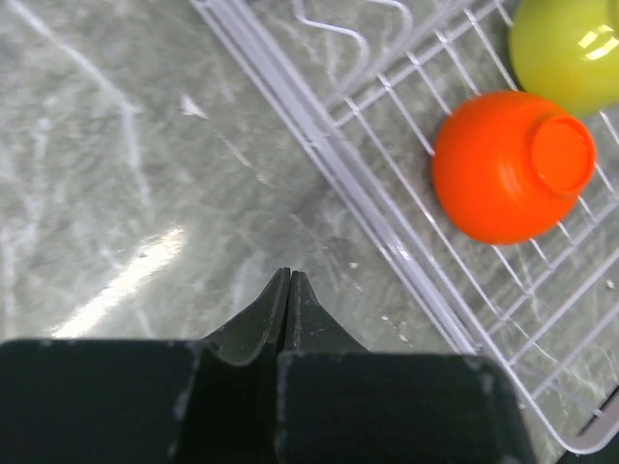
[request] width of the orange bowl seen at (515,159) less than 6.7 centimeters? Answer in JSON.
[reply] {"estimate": false}
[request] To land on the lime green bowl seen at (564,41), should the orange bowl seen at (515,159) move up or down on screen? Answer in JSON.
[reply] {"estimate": "up"}
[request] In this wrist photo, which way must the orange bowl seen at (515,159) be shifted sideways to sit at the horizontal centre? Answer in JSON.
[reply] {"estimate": "left"}
